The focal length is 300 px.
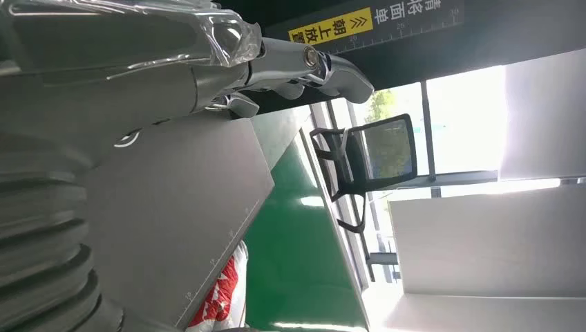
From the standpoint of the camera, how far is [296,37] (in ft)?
1.041

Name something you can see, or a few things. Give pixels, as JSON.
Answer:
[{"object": "grey plate", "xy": [180, 201]}]
